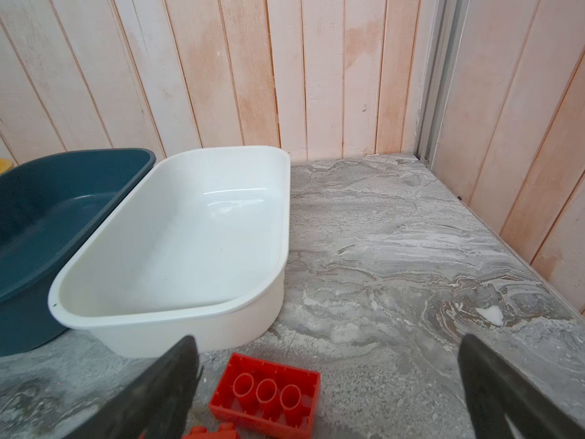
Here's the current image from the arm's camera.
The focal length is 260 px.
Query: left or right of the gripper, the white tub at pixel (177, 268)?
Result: Left.
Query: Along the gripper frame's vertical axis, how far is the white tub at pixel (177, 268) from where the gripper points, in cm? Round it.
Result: 10 centimeters down.
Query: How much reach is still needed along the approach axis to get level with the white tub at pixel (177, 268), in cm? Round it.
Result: 16 centimeters.
